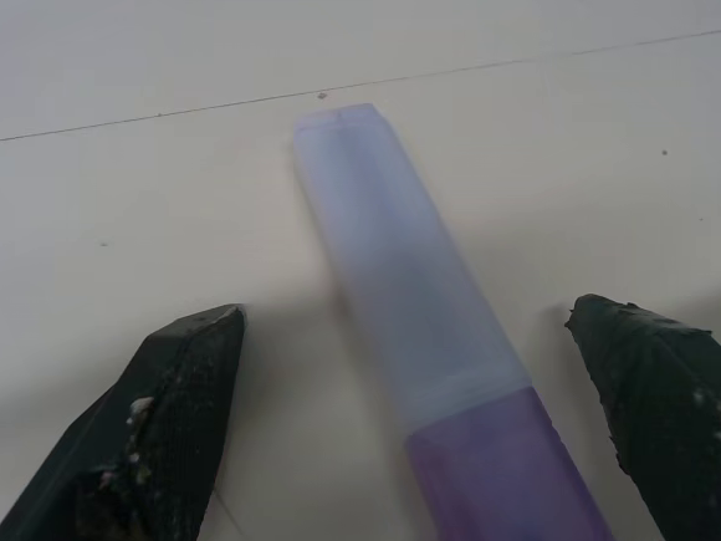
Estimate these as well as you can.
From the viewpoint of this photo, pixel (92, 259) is 11.3 centimetres away.
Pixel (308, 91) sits 14.6 centimetres from the camera.
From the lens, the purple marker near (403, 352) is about 9.7 centimetres away.
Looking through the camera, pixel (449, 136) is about 14.0 centimetres away.
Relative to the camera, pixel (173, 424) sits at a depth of 6.7 centimetres.
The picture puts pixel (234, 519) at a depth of 8.7 centimetres.
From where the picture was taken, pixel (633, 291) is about 11.6 centimetres away.
